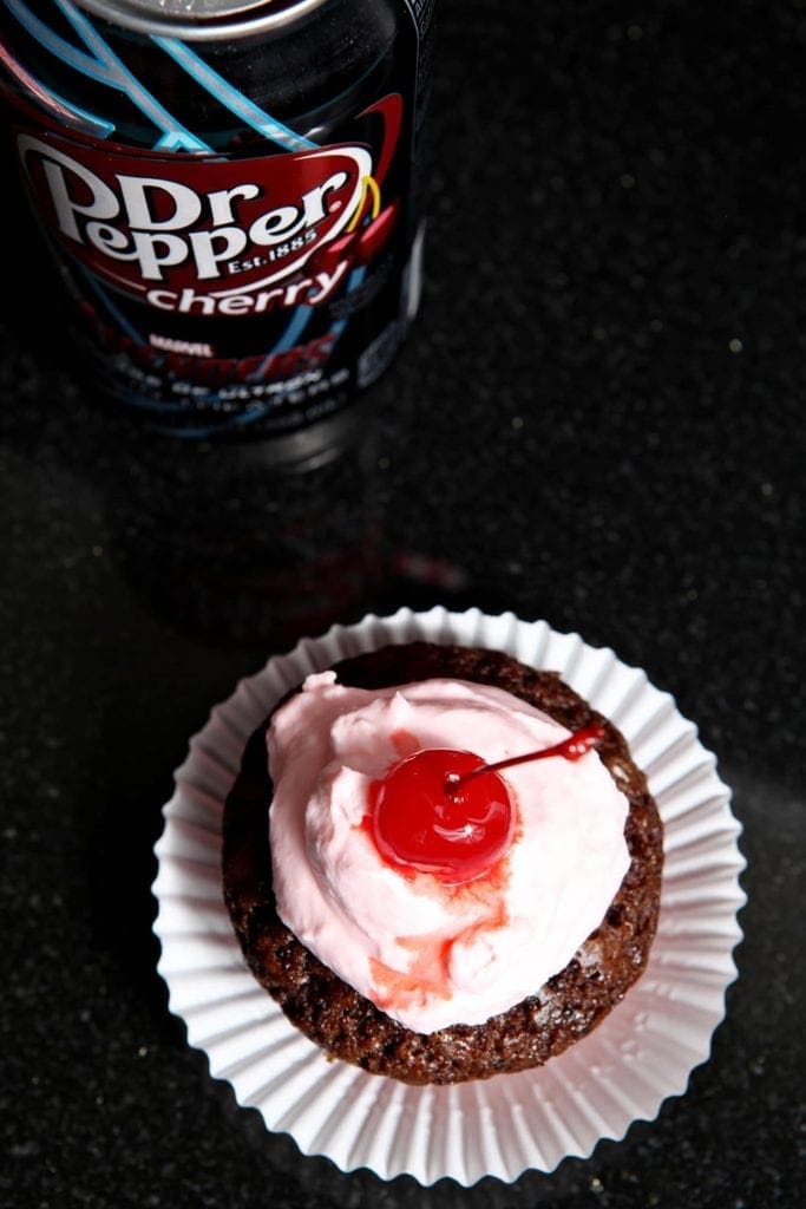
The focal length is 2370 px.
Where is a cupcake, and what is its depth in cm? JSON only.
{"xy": [440, 862], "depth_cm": 33.3}
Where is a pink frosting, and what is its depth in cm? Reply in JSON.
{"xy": [418, 912], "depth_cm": 33.7}
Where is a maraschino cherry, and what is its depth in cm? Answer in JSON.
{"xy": [454, 808], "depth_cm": 32.9}
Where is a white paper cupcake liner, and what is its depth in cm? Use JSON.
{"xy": [502, 1100], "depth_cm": 37.0}
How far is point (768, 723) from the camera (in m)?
0.41
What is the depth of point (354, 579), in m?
0.42
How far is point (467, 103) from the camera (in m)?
0.44
